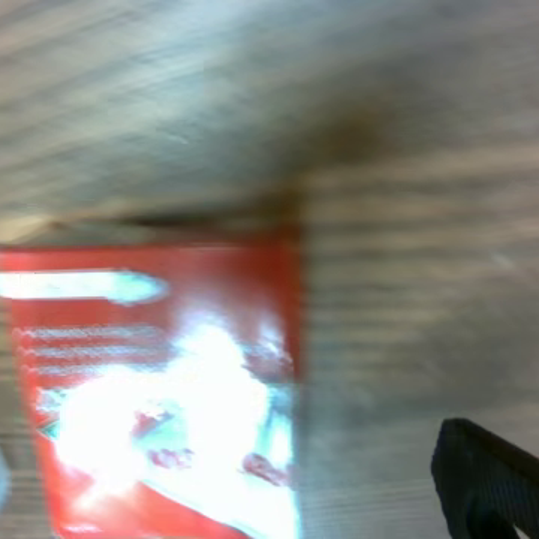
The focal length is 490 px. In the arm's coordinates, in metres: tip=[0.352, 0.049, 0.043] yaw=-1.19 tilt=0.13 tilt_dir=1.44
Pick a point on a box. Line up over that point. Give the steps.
Box: at (151, 390)
Going straight down, the gripper lands at: (209, 383)
Offset right in the picture ≈ -0.014 m
Offset up in the picture ≈ -0.003 m
Picture right, in the arm's axes = (cos(yaw), sin(yaw)) = (cos(-1.19), sin(-1.19)) = (0.372, -0.928)
Picture up, in the arm's axes = (-sin(yaw), cos(yaw)) = (0.928, 0.372)
Move = offset right × picture right + offset up × picture up = -0.014 × (0.372, -0.928) + (-0.003) × (0.928, 0.372) = (-0.008, 0.012) m
Target = tip + move = (0.352, 0.049) + (-0.008, 0.012) = (0.344, 0.061) m
Length of the move = √((-0.008)² + 0.012²) = 0.014 m
Lined up before the move (within 0.02 m)? 0.014 < 0.02, so yes
